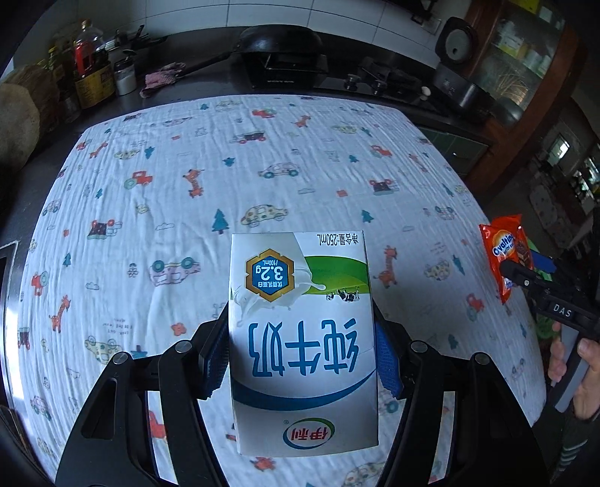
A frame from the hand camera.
Prompt: What's the range from the camera to point [462, 74]?
Response: around 78.1 cm

Prompt: What's the distance to point [447, 174] from the camera position?
Response: around 38.3 cm

Prompt: Is point [183, 209] less than 50 cm from the camera? True or false?
Response: true

Prompt: Let me know the depth of point [117, 329].
Response: around 15.3 cm

Prompt: How far back from the lens is point [208, 109]?
Response: around 35.5 cm

Prompt: Estimate how far from the lens point [127, 218] is.
Response: around 21.4 cm

Prompt: depth of point [240, 144]
Response: around 30.7 cm

